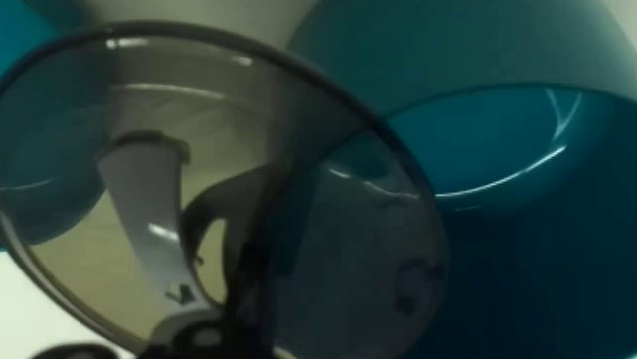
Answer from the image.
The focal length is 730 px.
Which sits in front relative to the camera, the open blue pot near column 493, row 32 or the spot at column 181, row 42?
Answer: spot at column 181, row 42
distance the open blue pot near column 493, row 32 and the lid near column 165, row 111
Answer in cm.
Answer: 7.3
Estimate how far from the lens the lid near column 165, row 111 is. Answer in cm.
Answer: 14.4
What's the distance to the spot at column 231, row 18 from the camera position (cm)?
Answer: 21.6
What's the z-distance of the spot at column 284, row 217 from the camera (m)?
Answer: 0.153
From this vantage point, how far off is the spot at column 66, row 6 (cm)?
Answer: 20.5
